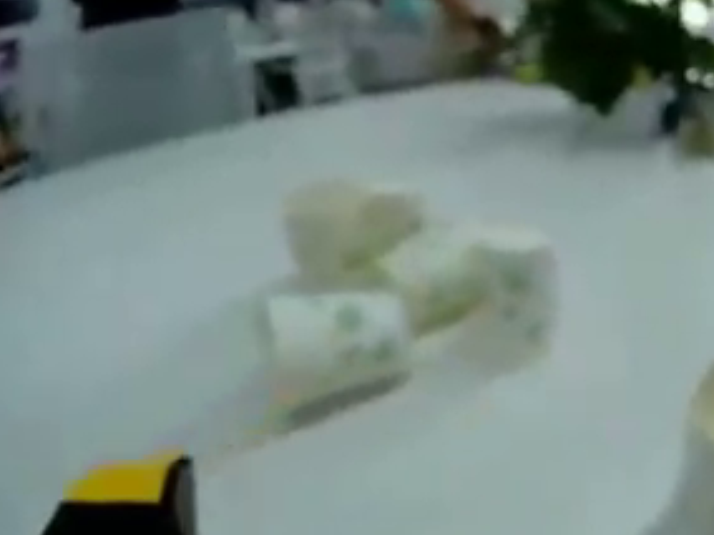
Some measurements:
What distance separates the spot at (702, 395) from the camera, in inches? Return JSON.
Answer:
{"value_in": 7.1}
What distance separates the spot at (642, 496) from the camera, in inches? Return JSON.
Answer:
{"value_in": 9.1}
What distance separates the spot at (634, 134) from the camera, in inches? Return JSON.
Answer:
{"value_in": 30.5}
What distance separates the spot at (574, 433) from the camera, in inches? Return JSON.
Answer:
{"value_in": 11.1}
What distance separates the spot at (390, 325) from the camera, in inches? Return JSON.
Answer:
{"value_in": 12.7}
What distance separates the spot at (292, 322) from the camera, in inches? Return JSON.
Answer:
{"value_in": 12.0}
